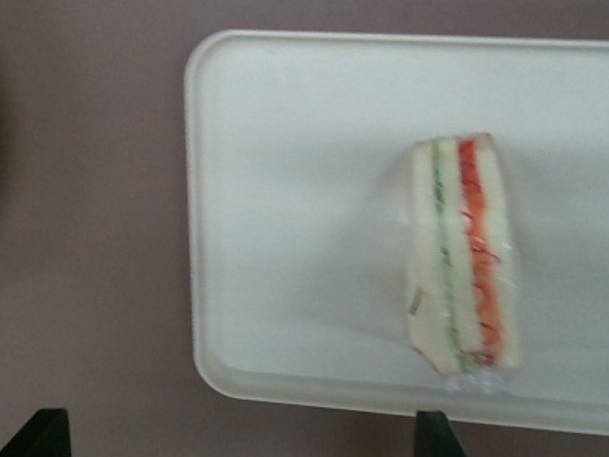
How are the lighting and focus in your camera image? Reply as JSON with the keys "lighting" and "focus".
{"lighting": "dim", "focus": "slightly soft"}
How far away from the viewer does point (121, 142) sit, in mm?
Point (121, 142) sits about 401mm away.
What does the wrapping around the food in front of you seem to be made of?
It seems to be made of thin, clear plastic film.
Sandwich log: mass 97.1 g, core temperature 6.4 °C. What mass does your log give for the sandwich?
97.1 g
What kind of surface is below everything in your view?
It is a plain, flat, brownish-grey surface.
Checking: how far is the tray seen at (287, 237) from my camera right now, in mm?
Roughly 408mm from the viewpoint.
